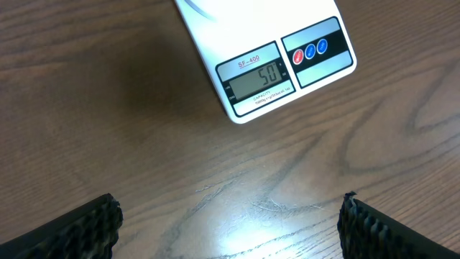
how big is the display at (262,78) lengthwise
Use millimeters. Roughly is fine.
about 50 mm
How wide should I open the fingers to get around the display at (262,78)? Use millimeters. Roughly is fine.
about 19 mm
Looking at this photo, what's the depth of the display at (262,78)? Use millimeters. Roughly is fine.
about 231 mm
